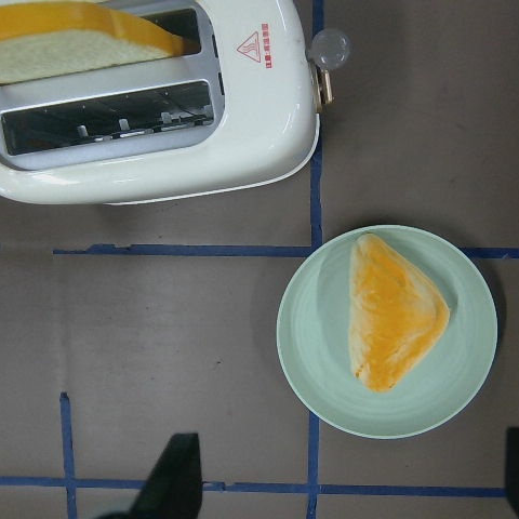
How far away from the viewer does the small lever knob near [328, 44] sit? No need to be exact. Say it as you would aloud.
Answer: Thirty centimetres.
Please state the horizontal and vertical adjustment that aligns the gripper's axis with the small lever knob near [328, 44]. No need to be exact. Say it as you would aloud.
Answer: Left zero centimetres / up seventeen centimetres.
